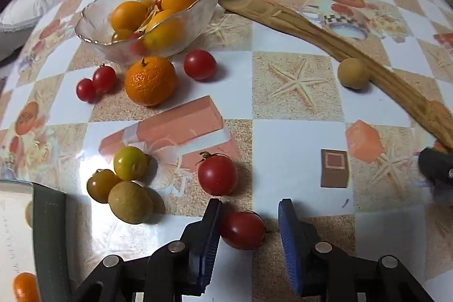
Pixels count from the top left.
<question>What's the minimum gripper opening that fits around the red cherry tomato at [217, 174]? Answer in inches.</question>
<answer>0.9 in</answer>
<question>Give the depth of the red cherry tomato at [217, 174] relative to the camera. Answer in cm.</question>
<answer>11.7 cm</answer>
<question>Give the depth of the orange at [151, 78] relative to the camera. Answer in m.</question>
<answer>0.128 m</answer>
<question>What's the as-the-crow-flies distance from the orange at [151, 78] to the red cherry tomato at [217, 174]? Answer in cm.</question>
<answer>7.5 cm</answer>
